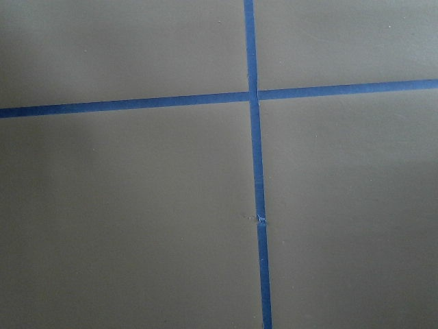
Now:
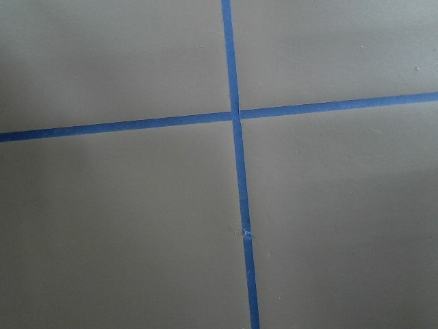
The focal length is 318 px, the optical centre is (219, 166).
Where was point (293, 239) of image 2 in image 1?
[309, 227]
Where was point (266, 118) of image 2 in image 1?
[285, 100]
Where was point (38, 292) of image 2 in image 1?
[43, 275]
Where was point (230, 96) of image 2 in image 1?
[248, 75]
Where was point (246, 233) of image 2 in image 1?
[261, 219]
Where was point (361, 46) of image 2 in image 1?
[389, 26]
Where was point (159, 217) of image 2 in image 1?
[170, 201]
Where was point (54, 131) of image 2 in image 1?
[61, 107]
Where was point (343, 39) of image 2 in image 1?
[370, 17]
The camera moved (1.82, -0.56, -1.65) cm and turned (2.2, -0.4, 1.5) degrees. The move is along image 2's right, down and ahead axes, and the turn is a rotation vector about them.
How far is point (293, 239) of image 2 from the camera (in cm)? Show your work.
In image 1: (309, 227)
Lens distortion: small
With the camera's turn undone = (309, 227) rotated by (-2.2, 0.4, -1.5) degrees = (314, 237)
Shift in x = 314 - 293 = 21 px
Pixels from centre = 314 - 219 = 95 px
Depth = (focal length * move right - pixels from centre * move ahead) / shift = (318 * 1.82 - 95 * (-1.65)) / 21 = (578.76 - (-156.75)) / 21 = 735.51 / 21 = 35.0 cm
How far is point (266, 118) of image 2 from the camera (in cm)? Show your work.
In image 1: (285, 100)
Lens distortion: small
With the camera's turn undone = (285, 100) rotated by (-2.2, 0.4, -1.5) degrees = (285, 111)
Shift in x = 285 - 266 = 19 px
Pixels from centre = 285 - 219 = 66 px
Depth = (focal length * move right - pixels from centre * move ahead) / shift = (318 * 1.82 - 66 * (-1.65)) / 19 = (578.76 - (-108.9)) / 19 = 687.66 / 19 = 36.2 cm
